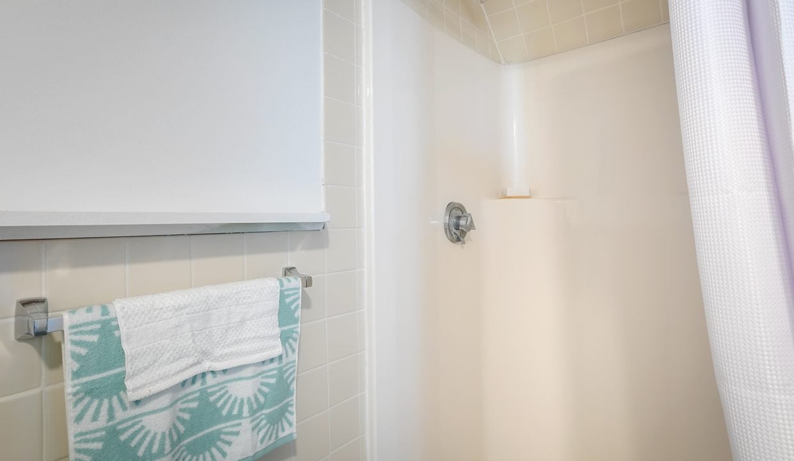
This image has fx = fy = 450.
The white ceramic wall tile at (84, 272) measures 0.11 m across.
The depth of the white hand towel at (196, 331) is 0.65 m.
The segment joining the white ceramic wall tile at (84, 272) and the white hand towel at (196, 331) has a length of 0.16 m.
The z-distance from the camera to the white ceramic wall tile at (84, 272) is 0.60 m.
